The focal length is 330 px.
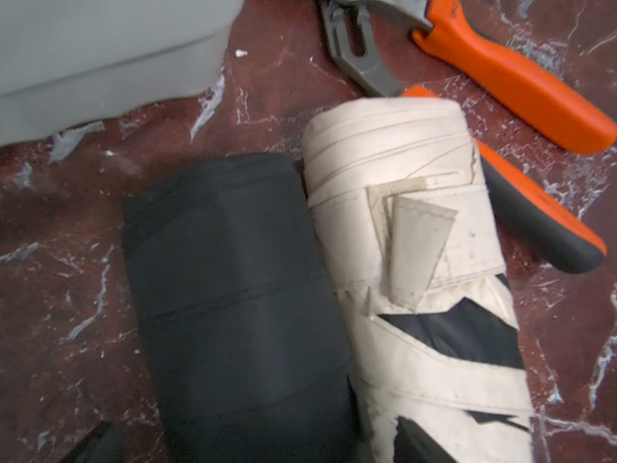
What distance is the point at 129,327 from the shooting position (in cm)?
11.7

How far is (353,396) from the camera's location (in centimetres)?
9.9

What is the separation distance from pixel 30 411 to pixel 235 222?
0.335 feet

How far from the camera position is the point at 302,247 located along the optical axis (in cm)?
10.1

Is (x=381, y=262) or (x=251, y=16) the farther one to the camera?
(x=251, y=16)

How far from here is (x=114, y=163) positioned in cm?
12.8

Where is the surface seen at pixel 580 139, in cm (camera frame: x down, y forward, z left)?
(-4.2, 18.9, -13.2)

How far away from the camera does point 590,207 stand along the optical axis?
0.651ft

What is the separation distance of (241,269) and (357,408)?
5.2 cm

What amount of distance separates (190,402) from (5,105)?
102mm

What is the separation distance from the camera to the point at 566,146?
0.195m

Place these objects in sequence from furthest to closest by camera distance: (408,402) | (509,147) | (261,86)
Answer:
1. (509,147)
2. (261,86)
3. (408,402)

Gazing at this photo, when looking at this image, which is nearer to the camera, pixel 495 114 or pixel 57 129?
pixel 57 129

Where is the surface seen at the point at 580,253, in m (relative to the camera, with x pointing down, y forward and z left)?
(0.010, 0.160, -0.113)

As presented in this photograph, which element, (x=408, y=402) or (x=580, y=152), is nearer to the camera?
(x=408, y=402)

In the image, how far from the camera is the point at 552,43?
0.708ft

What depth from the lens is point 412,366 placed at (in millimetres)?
109

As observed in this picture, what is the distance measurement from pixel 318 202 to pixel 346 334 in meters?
0.045

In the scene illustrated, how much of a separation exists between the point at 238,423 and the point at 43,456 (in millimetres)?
83

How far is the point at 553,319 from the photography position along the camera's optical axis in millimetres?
177

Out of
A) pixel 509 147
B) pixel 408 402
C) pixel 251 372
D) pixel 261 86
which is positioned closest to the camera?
pixel 251 372

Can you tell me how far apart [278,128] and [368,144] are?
52 millimetres

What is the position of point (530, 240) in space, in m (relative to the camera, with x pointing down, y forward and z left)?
(0.004, 0.166, -0.098)
